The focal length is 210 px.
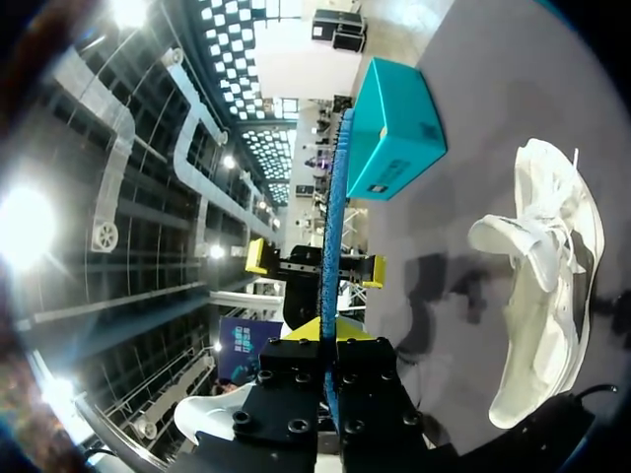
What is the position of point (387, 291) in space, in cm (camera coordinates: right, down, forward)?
(19.7, 16.4, 66.4)

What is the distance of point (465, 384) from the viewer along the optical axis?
23.9cm

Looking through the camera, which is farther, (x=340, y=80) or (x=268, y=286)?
(x=268, y=286)

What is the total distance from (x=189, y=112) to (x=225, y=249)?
16.006ft

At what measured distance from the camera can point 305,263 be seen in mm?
246

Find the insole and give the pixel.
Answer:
(335, 227)

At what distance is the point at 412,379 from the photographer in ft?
1.373

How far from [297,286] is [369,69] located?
574mm

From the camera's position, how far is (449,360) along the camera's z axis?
30.6cm

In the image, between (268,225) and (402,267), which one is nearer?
(402,267)

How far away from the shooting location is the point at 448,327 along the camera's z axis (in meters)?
0.334

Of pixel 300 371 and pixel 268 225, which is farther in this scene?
pixel 268 225

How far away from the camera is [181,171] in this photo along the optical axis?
4.356m

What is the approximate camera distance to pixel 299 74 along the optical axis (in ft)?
12.601

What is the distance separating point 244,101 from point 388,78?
7.097 metres

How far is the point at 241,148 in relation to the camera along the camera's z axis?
7033 mm

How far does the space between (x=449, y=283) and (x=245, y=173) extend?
8.381 metres

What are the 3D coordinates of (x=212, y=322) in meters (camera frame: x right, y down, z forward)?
(-4.295, 2.963, 6.359)
